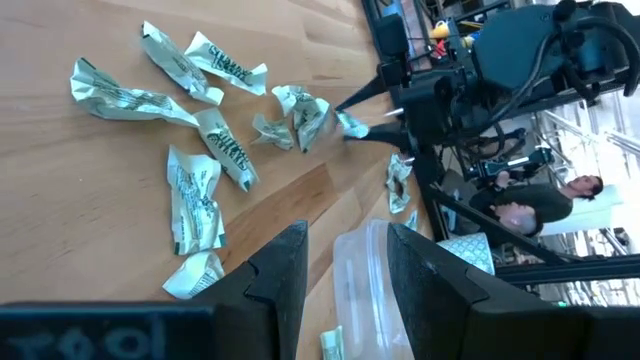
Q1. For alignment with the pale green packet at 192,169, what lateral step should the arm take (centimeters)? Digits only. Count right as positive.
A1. -8.5

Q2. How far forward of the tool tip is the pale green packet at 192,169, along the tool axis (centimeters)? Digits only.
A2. 8.0

